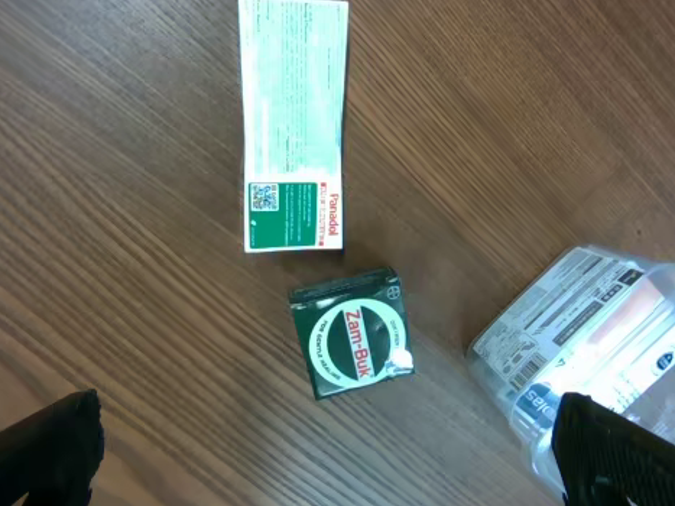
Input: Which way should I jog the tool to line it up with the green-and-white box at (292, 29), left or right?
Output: The green-and-white box at (292, 29)? left.
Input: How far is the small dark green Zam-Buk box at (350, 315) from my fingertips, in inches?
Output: The small dark green Zam-Buk box at (350, 315) is 6.4 in away.
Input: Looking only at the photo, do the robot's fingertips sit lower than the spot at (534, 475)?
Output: No.
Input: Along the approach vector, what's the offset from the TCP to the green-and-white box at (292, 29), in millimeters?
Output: 167 mm in the pointing direction.
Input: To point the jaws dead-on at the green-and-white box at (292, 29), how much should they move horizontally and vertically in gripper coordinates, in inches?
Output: The alignment correction needed for the green-and-white box at (292, 29) in the gripper's own frame is 0.7 in left and 2.7 in up.
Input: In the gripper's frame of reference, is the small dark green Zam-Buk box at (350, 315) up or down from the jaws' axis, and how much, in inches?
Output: The TCP, moving up or down in the gripper's own frame to center on the small dark green Zam-Buk box at (350, 315), needs to go 2.9 in down.
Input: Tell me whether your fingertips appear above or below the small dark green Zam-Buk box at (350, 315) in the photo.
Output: The fingertips appear below the small dark green Zam-Buk box at (350, 315) in the photo.
